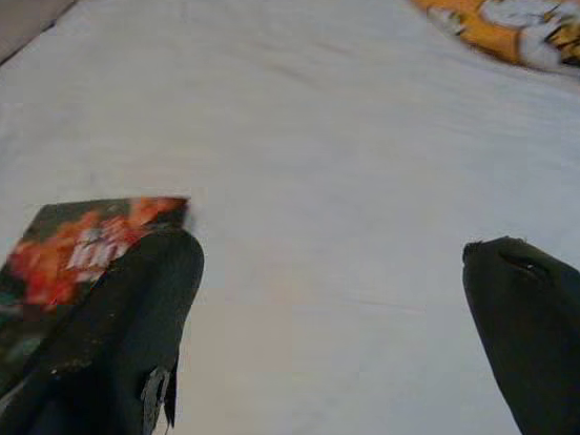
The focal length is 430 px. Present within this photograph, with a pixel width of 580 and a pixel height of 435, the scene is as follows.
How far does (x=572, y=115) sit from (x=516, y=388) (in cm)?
58.2

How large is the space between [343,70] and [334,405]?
1.661 feet

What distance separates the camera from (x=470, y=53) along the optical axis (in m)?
0.676

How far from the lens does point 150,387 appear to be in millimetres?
71

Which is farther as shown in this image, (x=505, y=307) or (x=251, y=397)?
(x=251, y=397)

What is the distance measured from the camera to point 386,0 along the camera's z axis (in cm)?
86.6

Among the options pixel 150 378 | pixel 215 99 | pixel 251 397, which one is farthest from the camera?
pixel 215 99

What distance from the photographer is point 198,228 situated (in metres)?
0.383

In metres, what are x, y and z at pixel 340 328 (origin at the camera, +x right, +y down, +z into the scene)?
(0.037, 0.080, 0.308)

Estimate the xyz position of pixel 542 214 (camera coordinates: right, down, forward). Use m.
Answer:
(0.241, -0.002, 0.401)

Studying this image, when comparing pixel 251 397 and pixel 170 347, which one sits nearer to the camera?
pixel 170 347

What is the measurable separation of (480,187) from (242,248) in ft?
0.825

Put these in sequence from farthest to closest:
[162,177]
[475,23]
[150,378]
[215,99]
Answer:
[475,23] > [215,99] > [162,177] > [150,378]

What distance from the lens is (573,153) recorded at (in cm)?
47.5

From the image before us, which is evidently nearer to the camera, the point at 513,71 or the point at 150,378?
the point at 150,378

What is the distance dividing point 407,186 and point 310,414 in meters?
0.253

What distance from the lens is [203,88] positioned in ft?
1.962

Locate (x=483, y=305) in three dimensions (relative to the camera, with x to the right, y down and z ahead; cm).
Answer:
(4.2, 1.9, 9.1)

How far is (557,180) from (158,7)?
0.782 m

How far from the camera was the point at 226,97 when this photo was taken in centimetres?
57.9

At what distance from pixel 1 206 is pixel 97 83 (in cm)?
27.8

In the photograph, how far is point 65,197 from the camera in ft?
1.362

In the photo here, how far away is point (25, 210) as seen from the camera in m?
0.401
